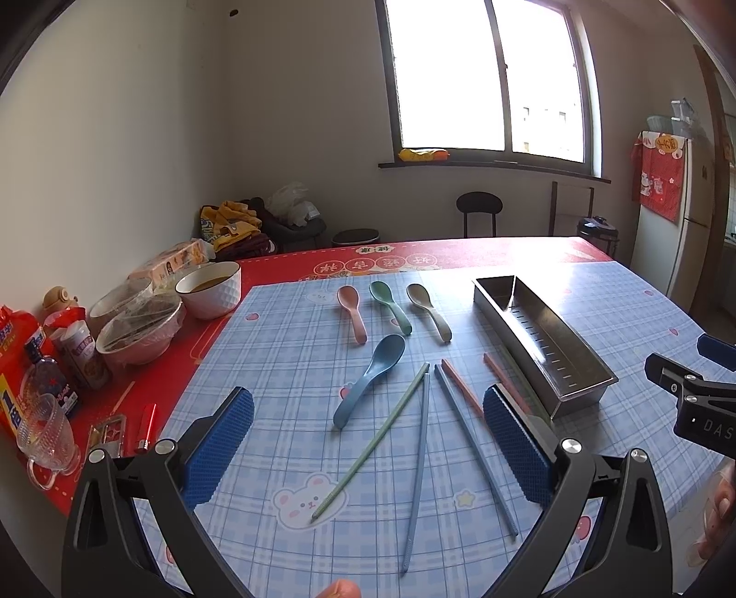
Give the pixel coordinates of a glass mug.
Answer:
(44,433)

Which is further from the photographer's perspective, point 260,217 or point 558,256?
point 260,217

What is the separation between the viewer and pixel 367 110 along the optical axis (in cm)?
116.7

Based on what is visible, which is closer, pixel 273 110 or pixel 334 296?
pixel 334 296

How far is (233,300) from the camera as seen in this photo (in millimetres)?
518

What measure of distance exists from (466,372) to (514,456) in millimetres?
268

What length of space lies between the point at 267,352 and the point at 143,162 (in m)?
0.825

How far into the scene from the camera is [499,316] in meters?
0.367

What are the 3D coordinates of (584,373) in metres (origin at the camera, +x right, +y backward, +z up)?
(0.279, -0.273, -0.086)

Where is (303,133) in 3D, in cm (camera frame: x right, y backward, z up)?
(-31.2, -121.4, 87.1)

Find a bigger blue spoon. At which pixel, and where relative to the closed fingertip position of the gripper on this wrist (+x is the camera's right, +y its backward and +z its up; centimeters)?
(370,380), offset (0.6, -18.5, -5.0)

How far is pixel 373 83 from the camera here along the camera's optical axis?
1.096 metres

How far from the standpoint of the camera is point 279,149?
1248 mm

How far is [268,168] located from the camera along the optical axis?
1.289 meters

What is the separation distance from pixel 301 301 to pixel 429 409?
1.095 feet

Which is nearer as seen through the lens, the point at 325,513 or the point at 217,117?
the point at 325,513

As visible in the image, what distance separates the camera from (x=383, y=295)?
0.496m

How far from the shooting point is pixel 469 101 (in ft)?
4.002

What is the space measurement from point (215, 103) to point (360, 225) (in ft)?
3.414
